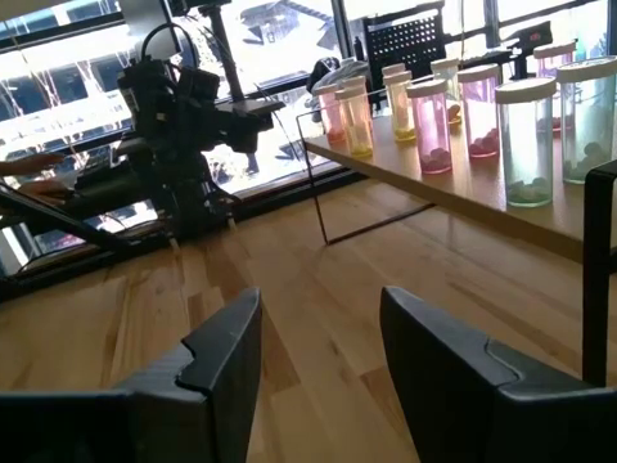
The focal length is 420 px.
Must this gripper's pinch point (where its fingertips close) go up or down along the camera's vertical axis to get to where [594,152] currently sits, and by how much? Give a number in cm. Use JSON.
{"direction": "up", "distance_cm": 6.1}

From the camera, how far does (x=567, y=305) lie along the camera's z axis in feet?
1.22

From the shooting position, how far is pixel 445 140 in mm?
300

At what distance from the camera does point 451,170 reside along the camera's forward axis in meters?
0.30

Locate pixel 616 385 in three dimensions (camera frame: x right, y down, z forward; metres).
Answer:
(0.207, 0.104, 0.289)

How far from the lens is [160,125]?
588 millimetres

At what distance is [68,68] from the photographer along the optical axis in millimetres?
3226

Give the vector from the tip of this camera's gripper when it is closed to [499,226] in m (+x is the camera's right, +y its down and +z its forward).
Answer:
(0.097, -0.021, 0.120)

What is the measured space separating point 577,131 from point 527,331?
0.19m

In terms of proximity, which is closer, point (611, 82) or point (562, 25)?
point (611, 82)

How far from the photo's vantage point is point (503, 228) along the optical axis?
227 millimetres

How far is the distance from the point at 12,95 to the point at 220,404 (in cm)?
402.2

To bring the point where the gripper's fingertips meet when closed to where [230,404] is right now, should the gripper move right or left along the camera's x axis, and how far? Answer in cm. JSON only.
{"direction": "left", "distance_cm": 1.8}

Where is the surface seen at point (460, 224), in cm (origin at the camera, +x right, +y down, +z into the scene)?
(19.9, -0.9, 55.7)

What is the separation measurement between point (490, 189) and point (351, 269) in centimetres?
27.2

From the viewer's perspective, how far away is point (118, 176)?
3.584 feet

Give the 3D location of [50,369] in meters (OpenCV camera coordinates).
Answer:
(-0.290, 0.156, 0.453)

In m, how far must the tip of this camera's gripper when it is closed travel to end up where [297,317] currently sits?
0.34

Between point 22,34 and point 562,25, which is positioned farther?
point 562,25

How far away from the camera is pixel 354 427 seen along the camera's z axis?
301 mm

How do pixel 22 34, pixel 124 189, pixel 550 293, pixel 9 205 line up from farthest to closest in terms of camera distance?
1. pixel 22 34
2. pixel 124 189
3. pixel 9 205
4. pixel 550 293

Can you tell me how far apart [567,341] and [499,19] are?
4571 mm

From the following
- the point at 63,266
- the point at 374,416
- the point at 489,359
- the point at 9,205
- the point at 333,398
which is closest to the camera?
the point at 489,359

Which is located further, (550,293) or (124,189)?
(124,189)

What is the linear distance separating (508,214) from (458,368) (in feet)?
0.57

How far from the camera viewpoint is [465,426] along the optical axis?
0.07 metres

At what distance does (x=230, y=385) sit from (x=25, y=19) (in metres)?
4.09
